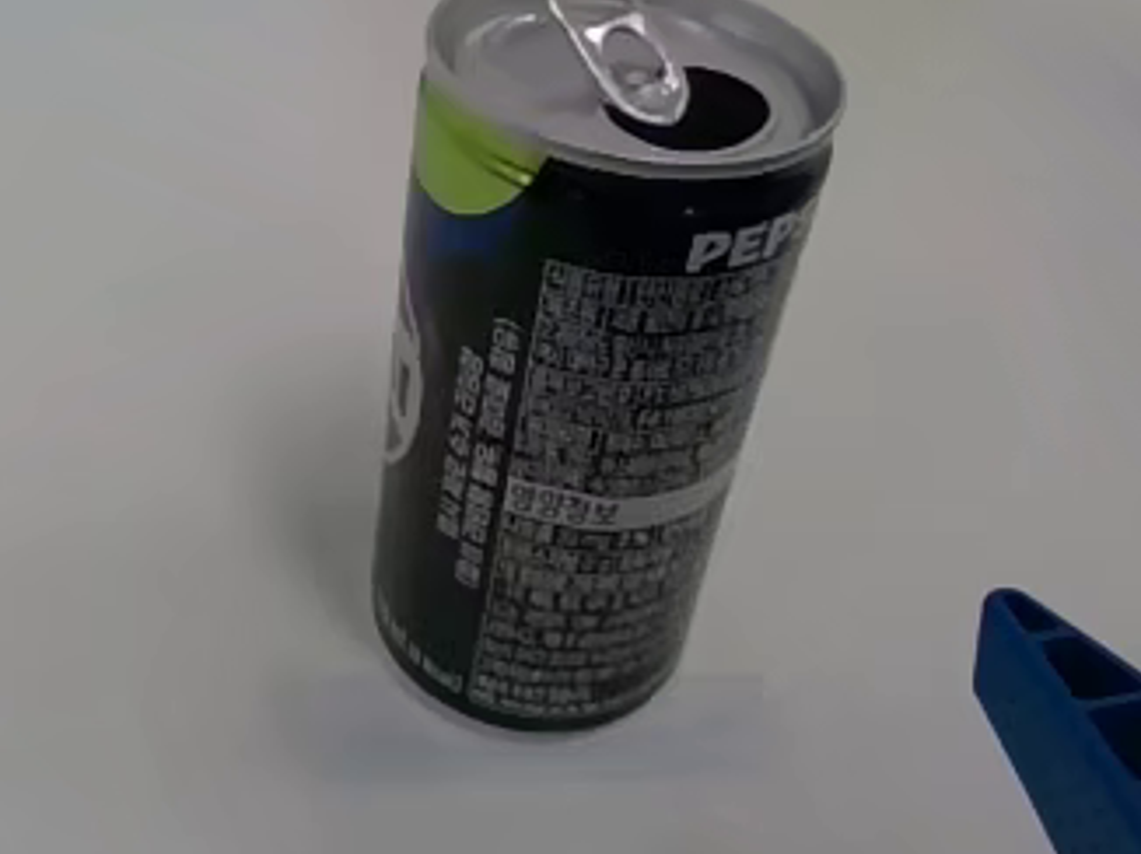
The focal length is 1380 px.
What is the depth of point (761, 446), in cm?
26.8
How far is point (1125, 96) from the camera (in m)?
0.414
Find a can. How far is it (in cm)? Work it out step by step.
Pixel: (593, 397)
Endpoints: (398, 309), (756, 390)
Span in the image = √((756 - 398)² + (390 - 309)²) = 367 px
Actual span ≈ 4.9 cm
Distance from the camera = focal length · actual span / span in the image = 1380 · 4.9 / 367 = 18.4 cm
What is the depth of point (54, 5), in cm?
39.4
